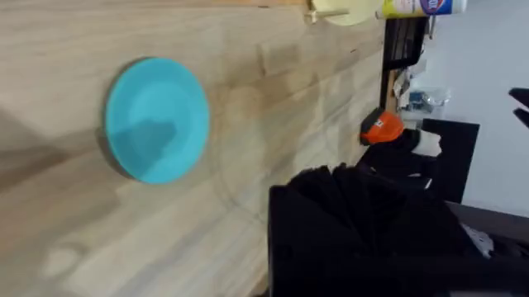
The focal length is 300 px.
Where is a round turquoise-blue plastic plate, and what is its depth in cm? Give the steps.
Position in the image: (157, 116)
Edges: (157, 58), (157, 183)
Apparent size = 183 - 58 = 125 px
Physical size ≈ 11.4 cm
Distance from the camera = focal length * physical size / apparent size = 300 * 11.4 / 125 = 27.4 cm
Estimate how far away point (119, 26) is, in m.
0.24
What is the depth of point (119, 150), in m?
0.25
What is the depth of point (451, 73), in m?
2.31
